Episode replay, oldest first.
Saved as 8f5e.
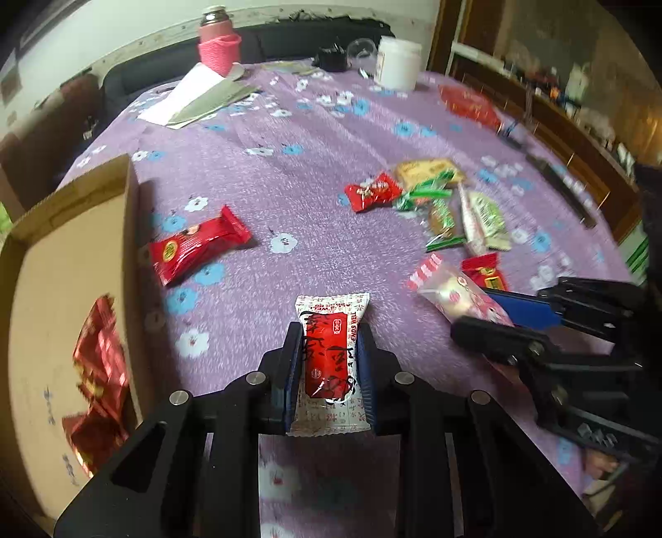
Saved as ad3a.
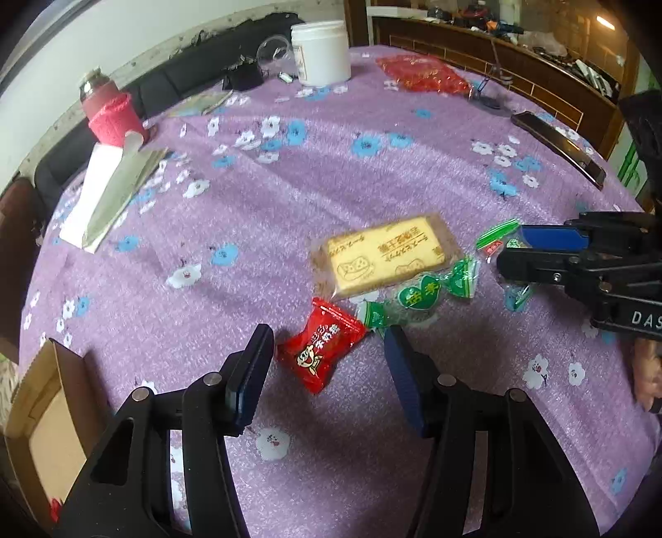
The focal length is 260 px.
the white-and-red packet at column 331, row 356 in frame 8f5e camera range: 10.8cm
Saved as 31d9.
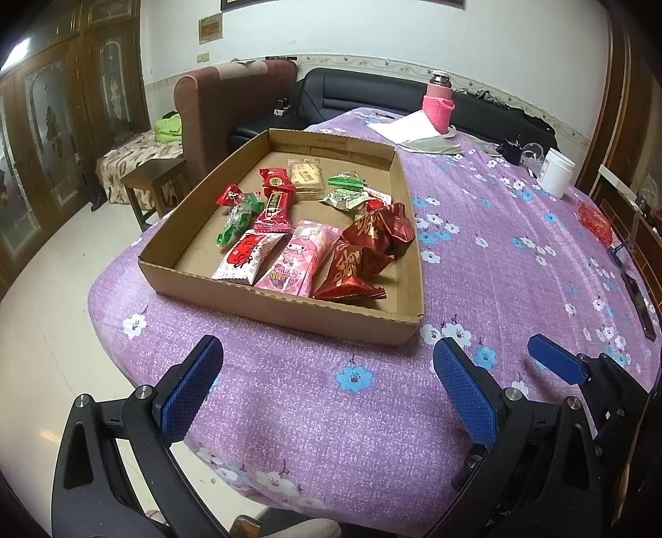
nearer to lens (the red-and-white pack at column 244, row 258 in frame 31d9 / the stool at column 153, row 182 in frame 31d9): the red-and-white pack
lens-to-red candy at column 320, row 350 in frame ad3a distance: 11.7cm
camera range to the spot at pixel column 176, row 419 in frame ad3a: 6.0cm
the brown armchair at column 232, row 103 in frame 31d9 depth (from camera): 112.0cm
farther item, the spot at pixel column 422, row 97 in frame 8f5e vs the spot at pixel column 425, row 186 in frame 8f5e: the spot at pixel column 422, row 97 in frame 8f5e
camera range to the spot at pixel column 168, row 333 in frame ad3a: 13.8cm
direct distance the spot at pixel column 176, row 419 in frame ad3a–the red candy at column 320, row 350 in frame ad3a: 7.3cm
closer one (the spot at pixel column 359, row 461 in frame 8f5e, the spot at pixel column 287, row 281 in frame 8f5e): the spot at pixel column 359, row 461 in frame 8f5e
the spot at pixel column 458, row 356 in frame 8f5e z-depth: 13.5cm
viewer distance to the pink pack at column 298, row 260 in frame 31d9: 18.7cm
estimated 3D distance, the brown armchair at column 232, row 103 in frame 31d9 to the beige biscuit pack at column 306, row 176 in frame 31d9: 126.3cm
